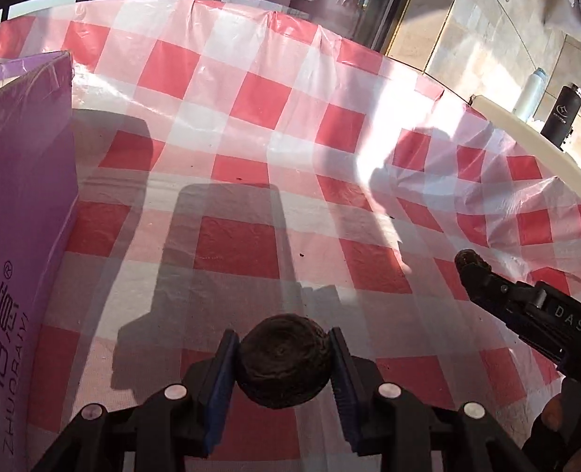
The red-and-white checked tablecloth at (238, 145) is at a depth of 0.311 meters.
The point at (456, 441) is at a depth of 0.053 meters.
The dark brown round fruit at (284, 366) is at a depth of 0.093 meters.
The point at (371, 62) is at a depth of 0.296 meters.
The point at (432, 223) is at a depth of 0.339 meters.
The point at (324, 253) is at a depth of 0.221 meters.
The direct distance between the point at (456, 441) and the point at (432, 223) works out to 0.325 meters.
